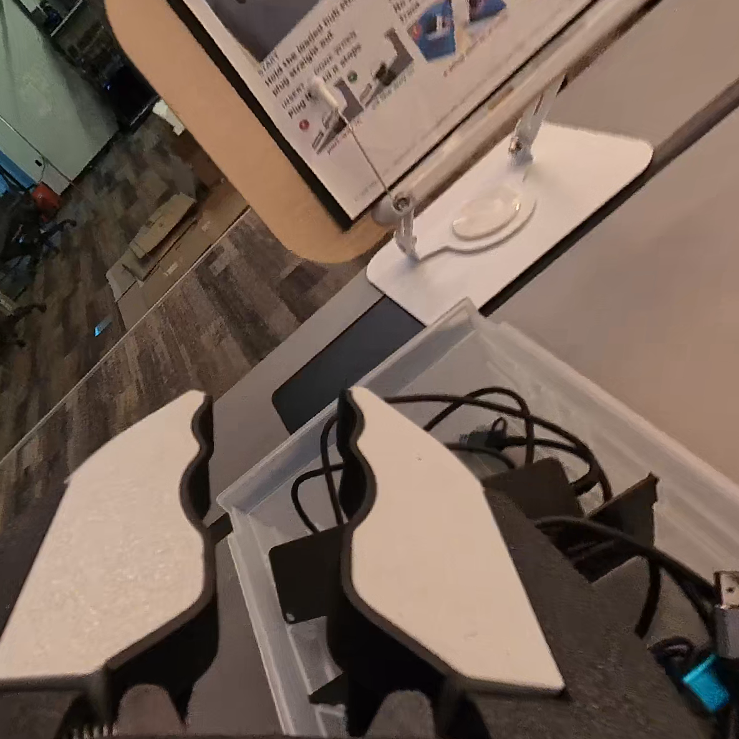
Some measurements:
> The surface at (x=494, y=384) or the surface at (x=636, y=706), which one's closer?
surface at (x=636, y=706)
> whats closer to the camera the surface at (x=369, y=65) or the surface at (x=645, y=139)
surface at (x=369, y=65)
> Checking: how far is the surface at (x=369, y=65) from the surface at (x=494, y=384) in cm?
22.3
> Is the surface at (x=514, y=53) more than 20 cm from where the picture was taken?
yep
> Note to self: check how much farther the surface at (x=212, y=224) is from the camera than the surface at (x=251, y=269). [cm]
56.3
> Measure the surface at (x=636, y=706) to the surface at (x=212, y=224), straight line. [cm]
312.5
> Please give distance of the surface at (x=251, y=269) from the surface at (x=514, y=53). [cm]
209.5
